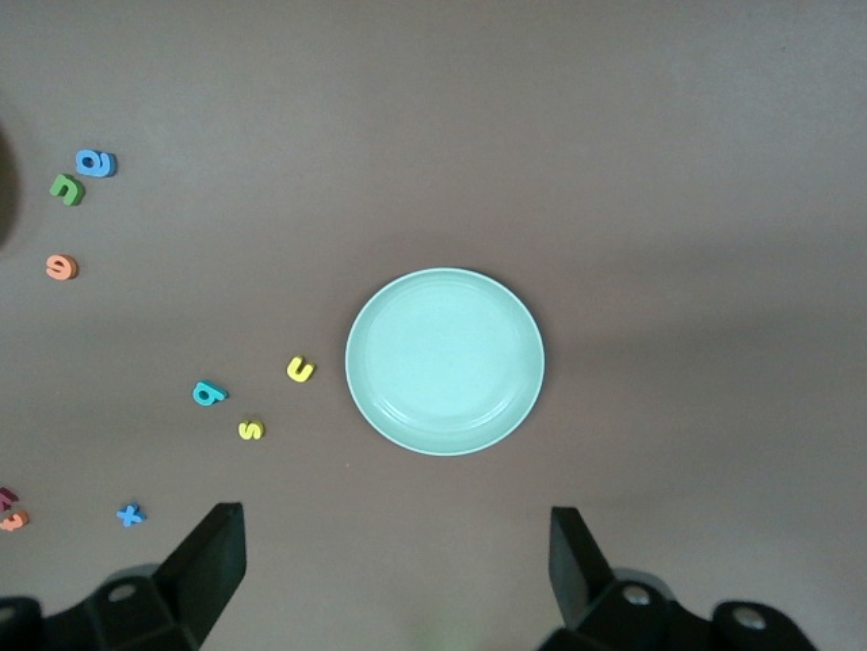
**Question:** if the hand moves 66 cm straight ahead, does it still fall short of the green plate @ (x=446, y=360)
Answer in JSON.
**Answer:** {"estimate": false}

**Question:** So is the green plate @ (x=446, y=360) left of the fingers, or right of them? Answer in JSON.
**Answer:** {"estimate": "right"}

